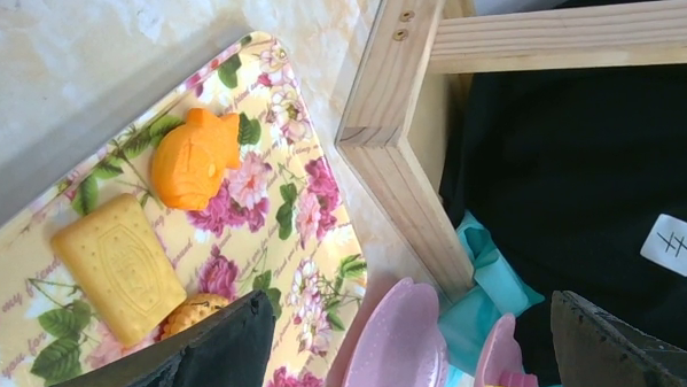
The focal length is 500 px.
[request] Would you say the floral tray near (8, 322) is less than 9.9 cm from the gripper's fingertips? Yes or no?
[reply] No
